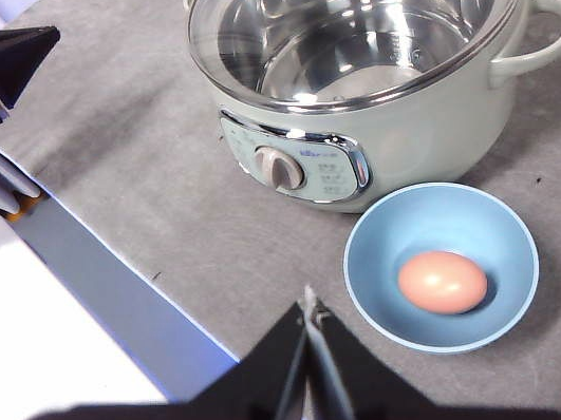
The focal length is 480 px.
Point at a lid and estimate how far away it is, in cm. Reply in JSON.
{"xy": [354, 26], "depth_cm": 44.9}
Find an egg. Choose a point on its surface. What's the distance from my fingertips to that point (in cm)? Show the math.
Where the fingertips would meet: pixel (309, 312), depth ≈ 13.4 cm
Egg: pixel (443, 282), depth ≈ 32.0 cm
Ahead = object depth − fingertip depth = 32.0 − 13.4 = 18.6 cm
Right of the fingertips ≈ 9.0 cm
Down from the fingertips ≈ 1.6 cm
Distance = √(ahead² + right² + down²) = √(18.6² + 9.0² + 1.6²) = 20.7 cm
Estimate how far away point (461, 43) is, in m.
0.403
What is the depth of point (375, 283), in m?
0.343
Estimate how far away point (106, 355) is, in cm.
39.2
